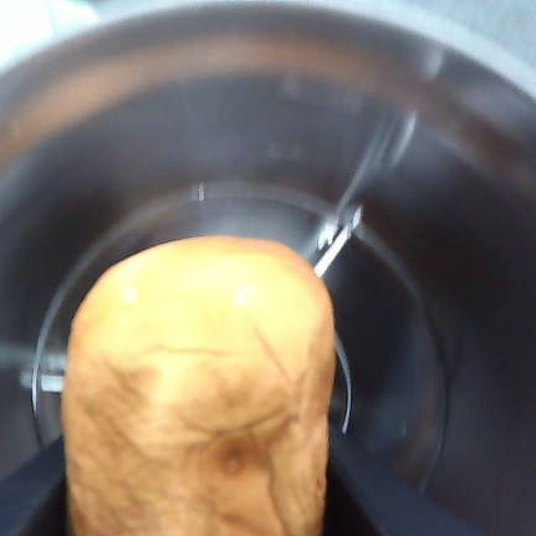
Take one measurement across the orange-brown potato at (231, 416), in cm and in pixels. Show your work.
Real span ≈ 4.2 cm
Opposite edges: (61, 416), (328, 416)
Span in the image = 328 - 61 = 267 px
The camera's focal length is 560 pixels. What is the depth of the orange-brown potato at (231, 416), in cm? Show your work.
Depth = focal length · real span / span in the image = 560 · 4.2 / 267 = 8.8 cm
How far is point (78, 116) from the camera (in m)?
0.12
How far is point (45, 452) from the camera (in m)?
0.10
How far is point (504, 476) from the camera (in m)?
0.12
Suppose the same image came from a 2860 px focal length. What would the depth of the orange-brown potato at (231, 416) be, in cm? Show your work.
Depth = focal length · real span / span in the image = 2860 · 4.2 / 267 = 45.0 cm
